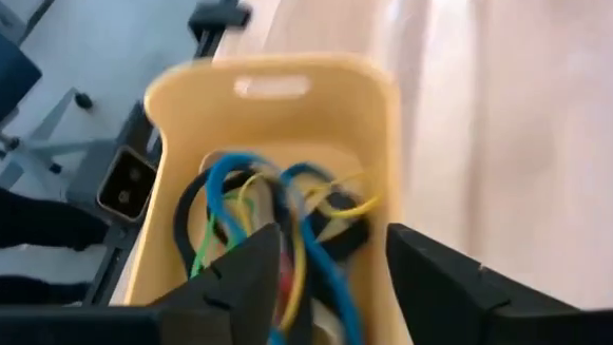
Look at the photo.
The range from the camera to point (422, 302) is 8.2 cm.
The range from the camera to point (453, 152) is 24.0 cm.
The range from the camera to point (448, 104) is 25.7 cm.
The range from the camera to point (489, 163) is 23.4 cm.
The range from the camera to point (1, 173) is 119.6 cm.
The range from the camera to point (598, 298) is 19.2 cm.
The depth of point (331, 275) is 18.3 cm.
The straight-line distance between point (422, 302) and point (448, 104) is 20.8 cm.
